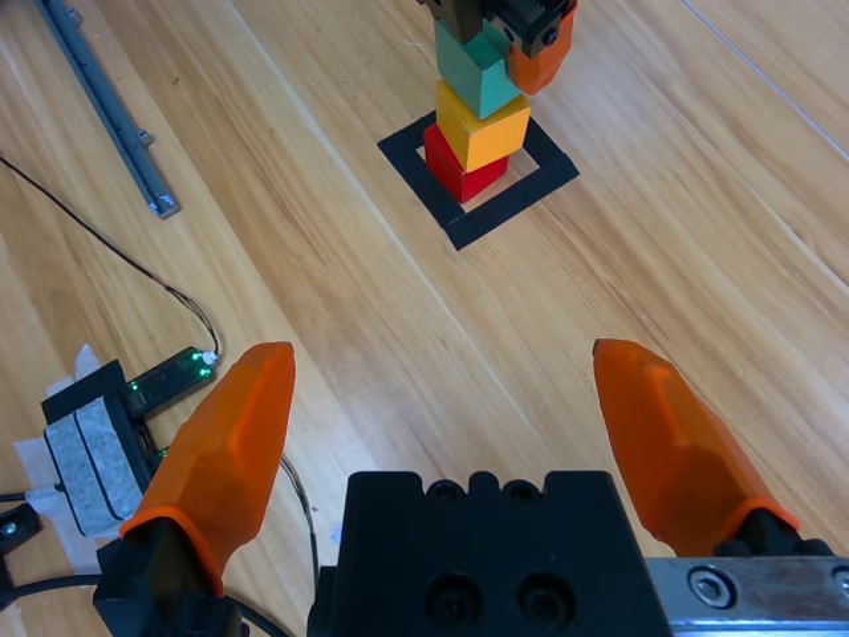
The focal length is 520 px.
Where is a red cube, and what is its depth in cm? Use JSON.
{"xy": [459, 173], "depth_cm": 32.3}
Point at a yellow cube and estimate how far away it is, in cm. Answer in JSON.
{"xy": [483, 126], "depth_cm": 28.0}
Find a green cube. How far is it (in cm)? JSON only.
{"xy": [478, 67], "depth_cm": 23.6}
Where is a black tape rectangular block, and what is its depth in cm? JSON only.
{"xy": [498, 211], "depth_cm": 35.4}
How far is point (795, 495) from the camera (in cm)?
30.0
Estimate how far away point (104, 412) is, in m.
0.313
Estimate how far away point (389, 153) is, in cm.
37.0
